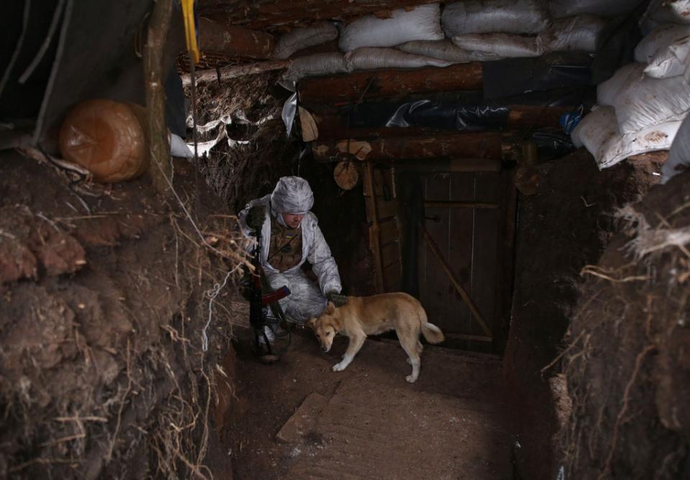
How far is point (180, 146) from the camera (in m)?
3.289
